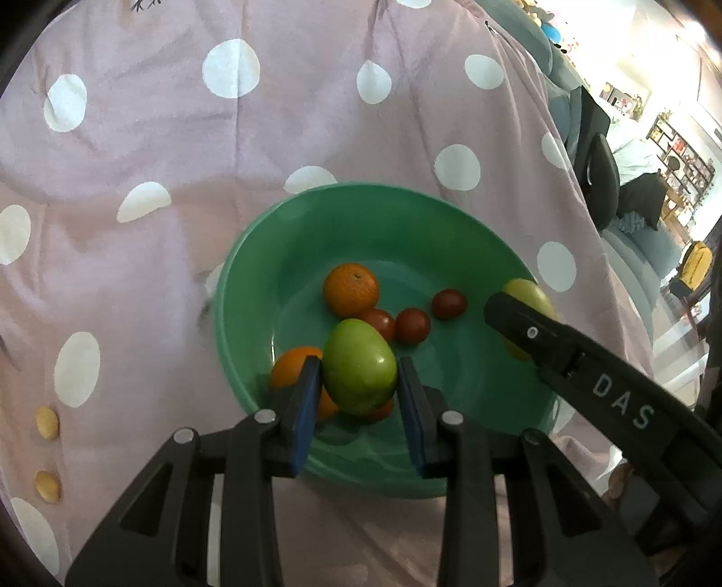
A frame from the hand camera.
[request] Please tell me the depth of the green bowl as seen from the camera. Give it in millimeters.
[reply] 232
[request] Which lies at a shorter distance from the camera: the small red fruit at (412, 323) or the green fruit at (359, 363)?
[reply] green fruit
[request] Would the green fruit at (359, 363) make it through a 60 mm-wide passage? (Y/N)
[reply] Y.
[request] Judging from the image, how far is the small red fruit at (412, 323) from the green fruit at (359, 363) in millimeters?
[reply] 101
